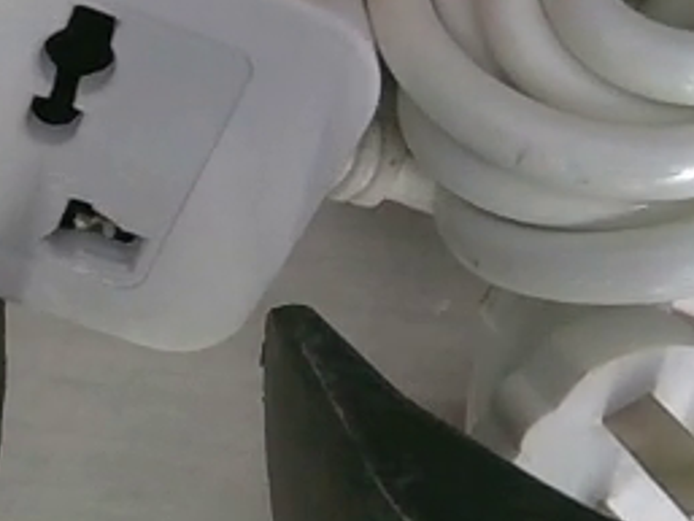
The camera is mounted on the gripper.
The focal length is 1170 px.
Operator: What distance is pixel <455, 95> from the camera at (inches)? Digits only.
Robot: 4.7
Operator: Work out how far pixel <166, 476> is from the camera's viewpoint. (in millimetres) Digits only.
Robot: 199
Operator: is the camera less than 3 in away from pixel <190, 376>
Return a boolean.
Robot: False
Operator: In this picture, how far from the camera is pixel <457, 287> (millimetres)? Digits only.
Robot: 178
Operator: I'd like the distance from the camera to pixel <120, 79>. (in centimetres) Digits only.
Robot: 12.2
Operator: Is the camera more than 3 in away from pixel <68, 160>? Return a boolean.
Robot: True
